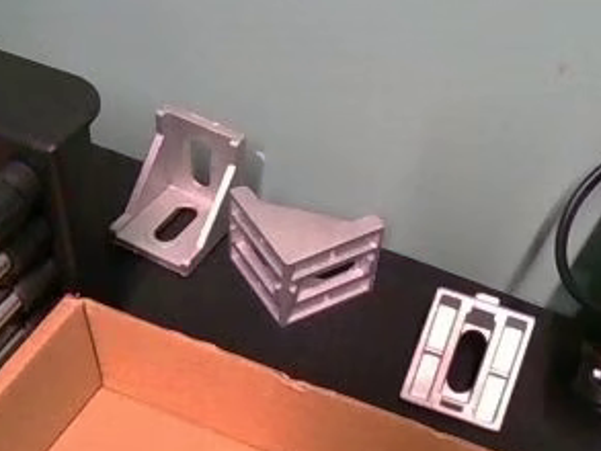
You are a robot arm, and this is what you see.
how about the point at (472, 97), is it farther than 7in from the camera
True or false? true
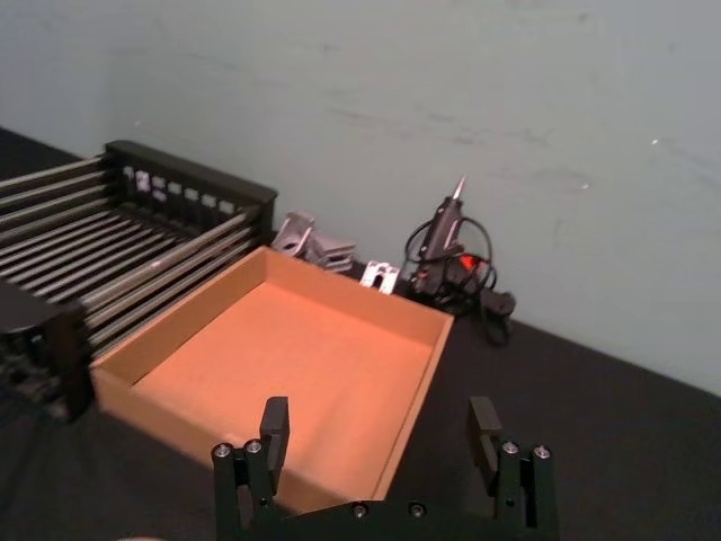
how about the brown box at pixel (283, 348), is it farther than 33in from the camera
True or false? false
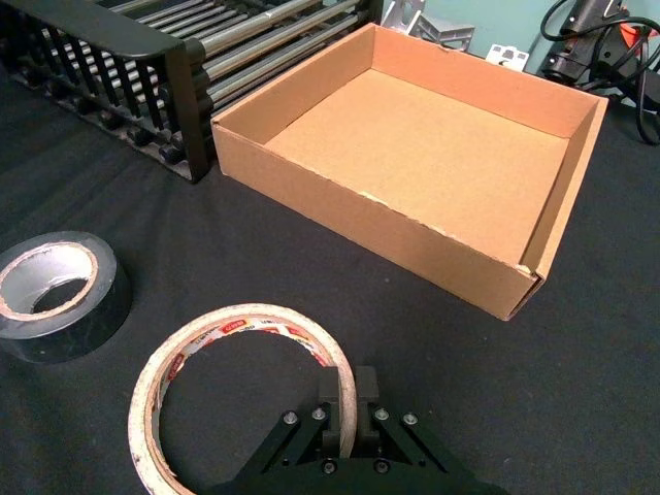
how about the white tape at pixel (240, 390), is it farther than 4in from the camera
True or false? true
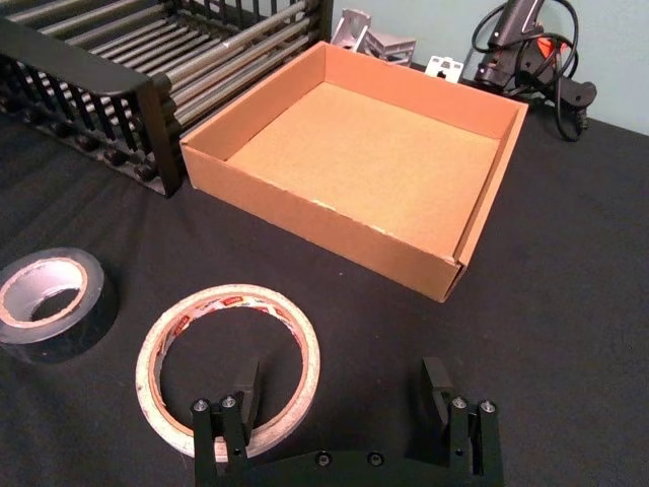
how about the white tape at pixel (230, 355), is it farther than 6in from the camera
True or false? true
